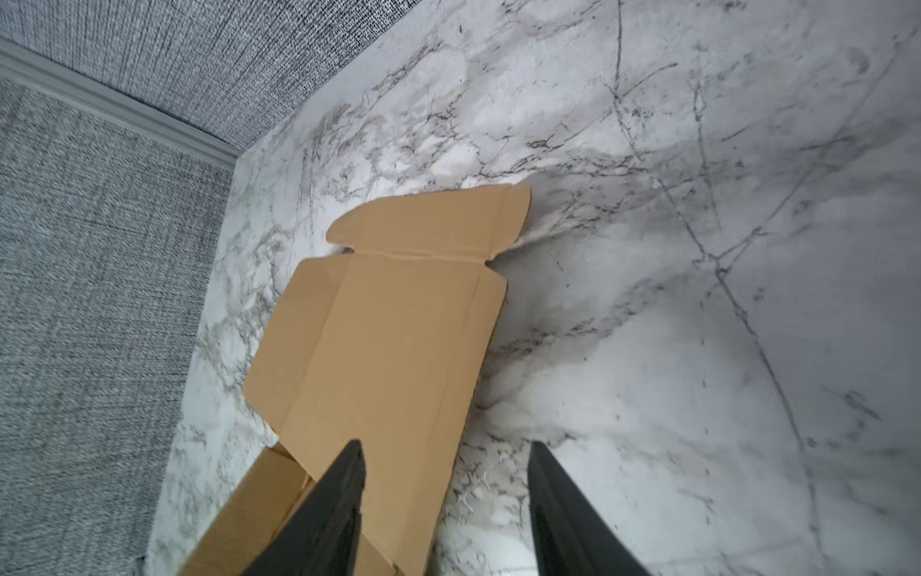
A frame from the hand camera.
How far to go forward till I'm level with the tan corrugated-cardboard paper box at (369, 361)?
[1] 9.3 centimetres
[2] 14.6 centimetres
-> [1] 9.3 centimetres
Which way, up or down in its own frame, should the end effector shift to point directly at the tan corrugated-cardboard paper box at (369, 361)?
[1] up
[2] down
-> [2] down
